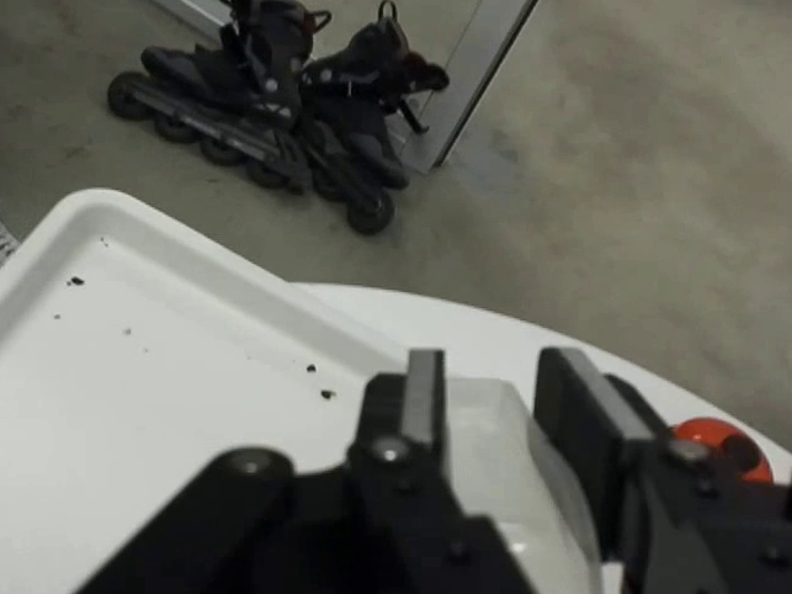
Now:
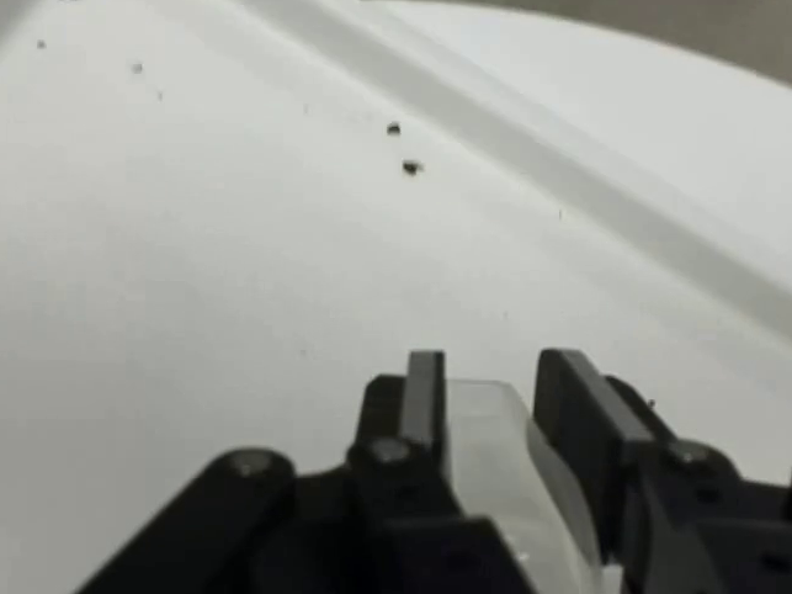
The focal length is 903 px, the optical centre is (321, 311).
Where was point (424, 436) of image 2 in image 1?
on the gripper
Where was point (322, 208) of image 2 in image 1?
[269, 423]
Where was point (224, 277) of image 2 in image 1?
hidden
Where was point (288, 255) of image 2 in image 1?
hidden
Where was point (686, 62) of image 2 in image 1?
[496, 321]
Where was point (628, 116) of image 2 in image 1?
[465, 356]
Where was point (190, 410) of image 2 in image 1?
hidden
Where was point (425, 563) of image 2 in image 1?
on the gripper
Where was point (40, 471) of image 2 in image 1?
out of view
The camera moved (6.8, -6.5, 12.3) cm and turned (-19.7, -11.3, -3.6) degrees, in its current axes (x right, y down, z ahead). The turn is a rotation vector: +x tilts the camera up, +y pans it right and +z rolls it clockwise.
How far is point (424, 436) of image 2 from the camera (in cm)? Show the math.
In image 1: it moves with the camera, so can't triangulate
Depth ≈ 13.3 cm
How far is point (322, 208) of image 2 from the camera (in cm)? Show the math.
In image 1: (269, 423)
Lens distortion: small
With the camera's turn undone = (269, 423) rotated by (19.7, 11.3, 3.6) degrees = (453, 110)
Disparity in x = 453 − 322 = 131 px
Pixels from centre = 453 − 321 = 132 px
Depth = (focal length × move right − pixels from centre × move ahead) / disparity = (903 × 6.8 − 132 × 12.3) / 131 = (6140.4 − 1623.6) / 131 = 4516.8 / 131 = 34.5 cm
